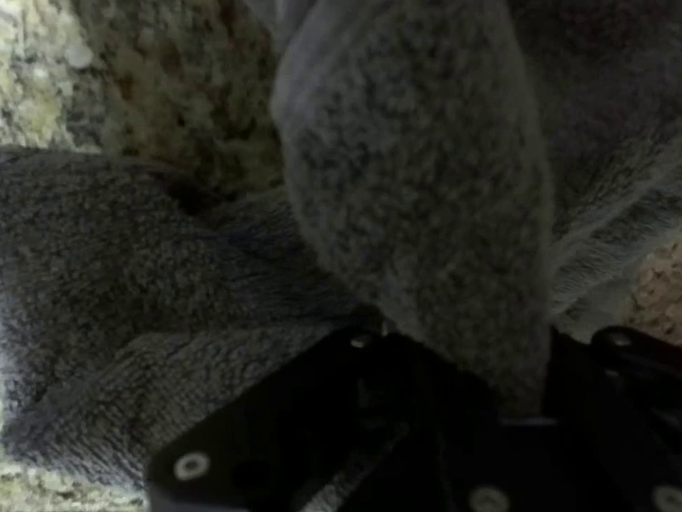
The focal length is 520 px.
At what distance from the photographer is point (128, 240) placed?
17.0 cm

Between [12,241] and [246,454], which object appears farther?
[12,241]

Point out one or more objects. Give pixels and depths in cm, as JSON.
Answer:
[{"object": "grey towel", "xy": [118, 285], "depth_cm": 16.6}]

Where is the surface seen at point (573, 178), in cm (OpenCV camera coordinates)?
(7.1, -2.4, 15.6)

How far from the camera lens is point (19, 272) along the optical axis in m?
0.165

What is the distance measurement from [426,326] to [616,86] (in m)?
0.097

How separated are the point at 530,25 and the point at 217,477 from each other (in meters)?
0.150

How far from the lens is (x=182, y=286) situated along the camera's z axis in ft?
0.546

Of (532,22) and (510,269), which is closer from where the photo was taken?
(510,269)

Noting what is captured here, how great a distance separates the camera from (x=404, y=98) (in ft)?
0.321

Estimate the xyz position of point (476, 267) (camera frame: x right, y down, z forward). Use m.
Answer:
(0.028, 0.002, 0.107)

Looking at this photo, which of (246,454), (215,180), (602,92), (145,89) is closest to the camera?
(246,454)

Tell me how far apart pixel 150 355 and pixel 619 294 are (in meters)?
0.214

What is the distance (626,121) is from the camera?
14.9 cm

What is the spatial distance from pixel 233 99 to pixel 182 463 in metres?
0.154

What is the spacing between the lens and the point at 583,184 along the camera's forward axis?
15.6 cm

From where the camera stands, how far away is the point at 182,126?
210 mm

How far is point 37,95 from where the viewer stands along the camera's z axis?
20.0cm
